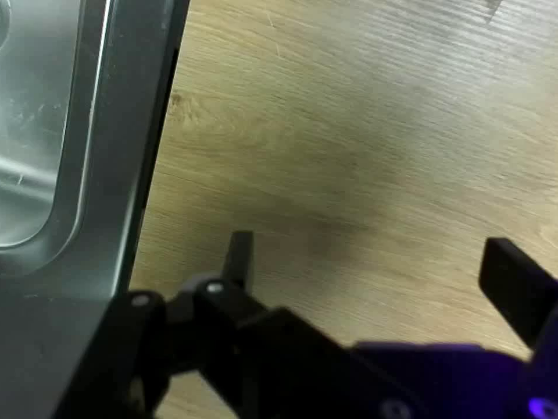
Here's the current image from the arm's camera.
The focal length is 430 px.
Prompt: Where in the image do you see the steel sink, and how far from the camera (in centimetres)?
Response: (32,244), 41.7 cm

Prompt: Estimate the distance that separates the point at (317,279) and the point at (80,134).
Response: 24.5 cm.

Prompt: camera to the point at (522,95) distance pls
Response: 32.1 cm.

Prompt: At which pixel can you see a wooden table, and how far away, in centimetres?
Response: (368,146), 34.5 cm

